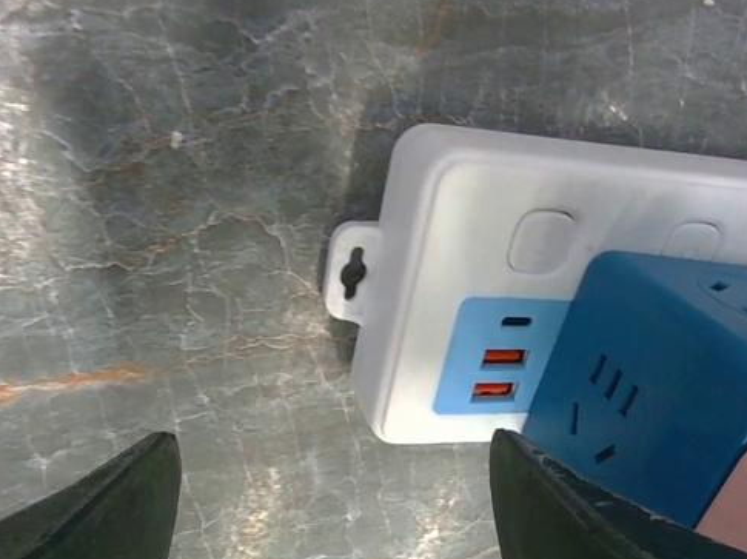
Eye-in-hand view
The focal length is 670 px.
- lateral correction for the blue cube seen at (x=724, y=376): Right
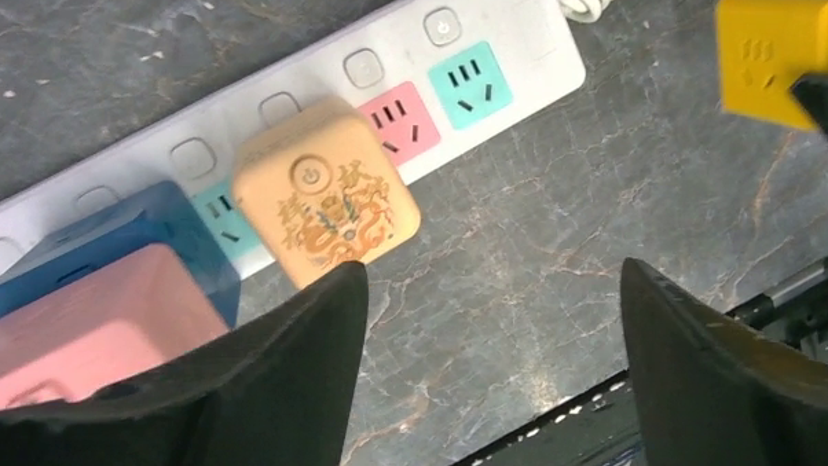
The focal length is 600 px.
- lateral correction for the orange plug seen at (x=326, y=190): Left
